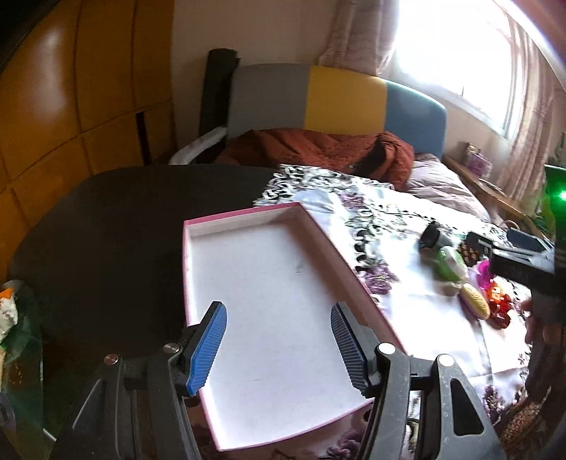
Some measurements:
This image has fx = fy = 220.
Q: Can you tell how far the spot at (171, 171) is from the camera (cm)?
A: 51.9 centimetres
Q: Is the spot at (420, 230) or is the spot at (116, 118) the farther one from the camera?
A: The spot at (116, 118)
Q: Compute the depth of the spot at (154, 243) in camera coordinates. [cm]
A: 31.2 centimetres
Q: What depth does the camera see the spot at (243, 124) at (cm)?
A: 92.8 centimetres
